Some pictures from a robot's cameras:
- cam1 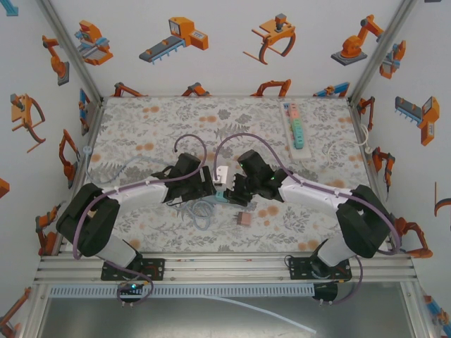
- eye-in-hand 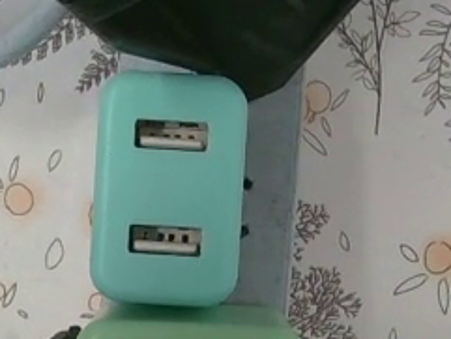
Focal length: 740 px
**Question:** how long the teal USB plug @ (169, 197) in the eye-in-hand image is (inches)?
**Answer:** ~1.5 inches

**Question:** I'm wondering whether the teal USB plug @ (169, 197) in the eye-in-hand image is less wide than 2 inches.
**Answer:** yes

